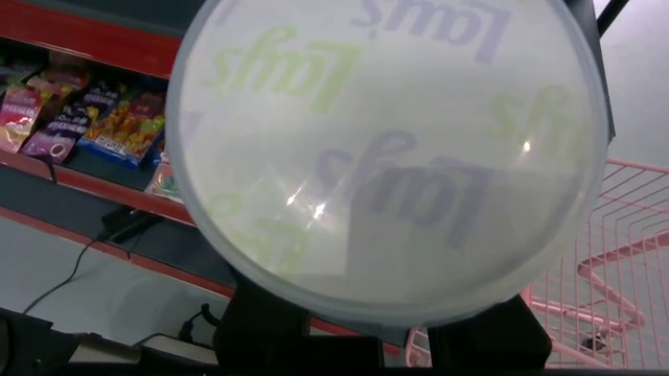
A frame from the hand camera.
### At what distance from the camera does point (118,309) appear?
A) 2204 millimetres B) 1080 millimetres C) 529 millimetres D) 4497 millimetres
B) 1080 millimetres

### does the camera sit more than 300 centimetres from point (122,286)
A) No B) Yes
A) No

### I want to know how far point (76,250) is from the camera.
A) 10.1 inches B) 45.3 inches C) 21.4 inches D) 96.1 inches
B) 45.3 inches

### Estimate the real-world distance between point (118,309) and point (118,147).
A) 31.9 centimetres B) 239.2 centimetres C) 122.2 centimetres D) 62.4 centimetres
D) 62.4 centimetres

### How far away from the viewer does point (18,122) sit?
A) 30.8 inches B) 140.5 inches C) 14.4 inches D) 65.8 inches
A) 30.8 inches

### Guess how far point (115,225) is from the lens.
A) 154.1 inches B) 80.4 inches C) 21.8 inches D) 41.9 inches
D) 41.9 inches

